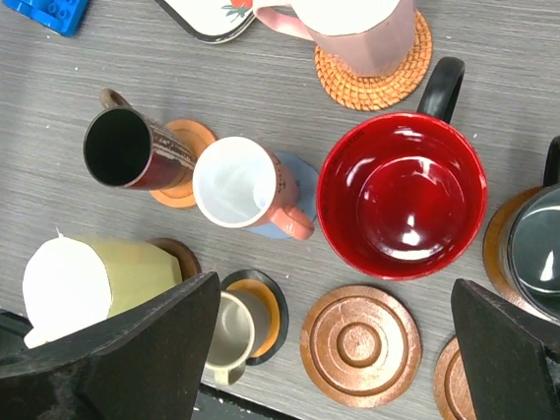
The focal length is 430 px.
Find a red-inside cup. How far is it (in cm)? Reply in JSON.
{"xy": [403, 186], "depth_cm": 35.8}
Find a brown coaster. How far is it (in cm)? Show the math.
Pixel: (359, 339)
Endpoints: (360, 285), (360, 407)
Apparent size = 407 − 285 = 122 px
True size ≈ 10.8 cm
Distance = focal length × true size ÷ apparent size = 430 × 10.8 ÷ 122 = 38.1 cm
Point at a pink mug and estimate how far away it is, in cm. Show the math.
Pixel: (246, 191)
Endpoints: (249, 226), (262, 146)
Apparent size = √((262 − 249)² + (226 − 146)²) = 81 px
True size ≈ 6.0 cm
Distance = focal length × true size ÷ apparent size = 430 × 6.0 ÷ 81 = 31.9 cm
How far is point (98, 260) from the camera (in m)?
0.314
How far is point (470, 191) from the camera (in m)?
0.285
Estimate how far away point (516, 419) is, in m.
0.095
